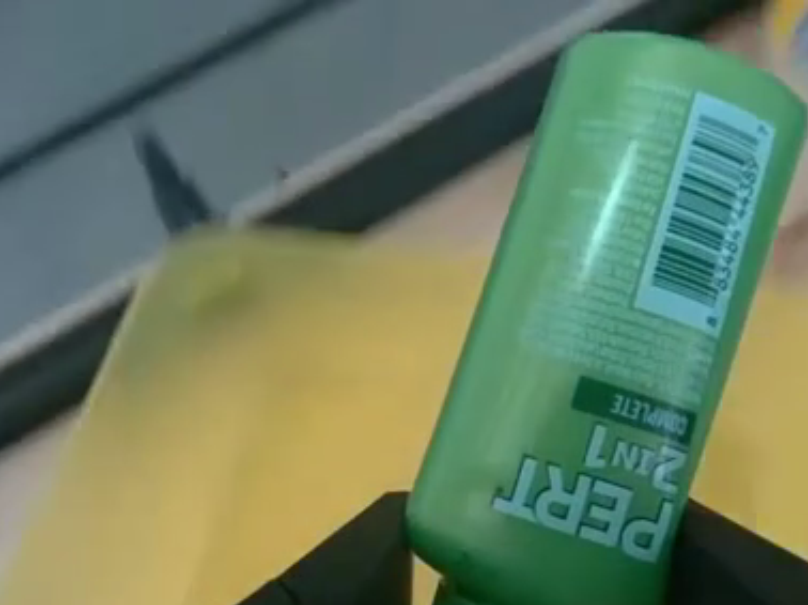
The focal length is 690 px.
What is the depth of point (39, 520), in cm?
23.7
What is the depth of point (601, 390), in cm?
8.2
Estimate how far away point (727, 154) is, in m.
0.084
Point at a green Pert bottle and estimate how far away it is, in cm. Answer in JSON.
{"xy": [606, 343], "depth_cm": 8.2}
